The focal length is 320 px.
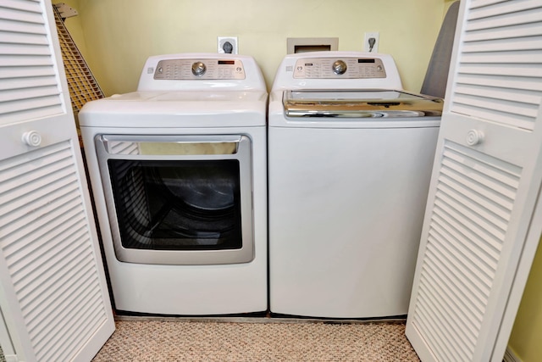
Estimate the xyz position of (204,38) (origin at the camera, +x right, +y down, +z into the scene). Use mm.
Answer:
(-332, -711, 1606)

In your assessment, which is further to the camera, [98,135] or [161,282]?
[161,282]

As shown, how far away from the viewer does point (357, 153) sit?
998 millimetres

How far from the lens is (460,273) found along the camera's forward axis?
0.87 m

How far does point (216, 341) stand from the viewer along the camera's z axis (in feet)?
3.94

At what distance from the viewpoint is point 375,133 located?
0.98 metres

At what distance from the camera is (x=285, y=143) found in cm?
100

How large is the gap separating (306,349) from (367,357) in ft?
0.71

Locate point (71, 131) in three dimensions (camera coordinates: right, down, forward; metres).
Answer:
(-0.57, -0.14, 0.92)

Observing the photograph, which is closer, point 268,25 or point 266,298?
point 266,298

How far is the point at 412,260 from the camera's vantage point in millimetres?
1157

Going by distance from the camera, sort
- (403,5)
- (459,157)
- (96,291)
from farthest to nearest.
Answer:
(403,5) > (96,291) > (459,157)

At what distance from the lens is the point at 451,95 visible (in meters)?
0.87

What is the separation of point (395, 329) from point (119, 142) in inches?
47.4

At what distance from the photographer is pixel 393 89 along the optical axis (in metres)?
1.41

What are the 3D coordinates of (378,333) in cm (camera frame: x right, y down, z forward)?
(41, 58, 122)

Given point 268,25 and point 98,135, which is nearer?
point 98,135

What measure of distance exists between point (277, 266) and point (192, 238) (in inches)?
12.7

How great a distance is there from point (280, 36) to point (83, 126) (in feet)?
3.37

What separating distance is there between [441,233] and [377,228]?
0.20 metres

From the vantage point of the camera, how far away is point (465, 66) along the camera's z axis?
0.82 meters

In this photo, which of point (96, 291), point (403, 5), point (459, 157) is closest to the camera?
point (459, 157)

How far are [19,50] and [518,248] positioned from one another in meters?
1.23
